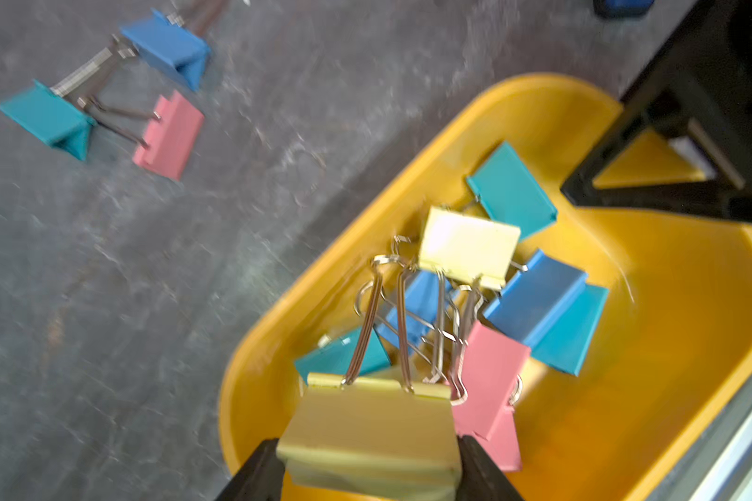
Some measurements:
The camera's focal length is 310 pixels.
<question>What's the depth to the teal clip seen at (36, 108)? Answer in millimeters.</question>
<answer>~224 millimeters</answer>
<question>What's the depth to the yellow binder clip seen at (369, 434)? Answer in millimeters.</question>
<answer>~91 millimeters</answer>
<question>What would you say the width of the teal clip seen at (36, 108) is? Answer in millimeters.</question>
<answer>~34 millimeters</answer>
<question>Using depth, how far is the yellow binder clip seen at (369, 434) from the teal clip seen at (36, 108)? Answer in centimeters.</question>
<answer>~31.3 centimeters</answer>
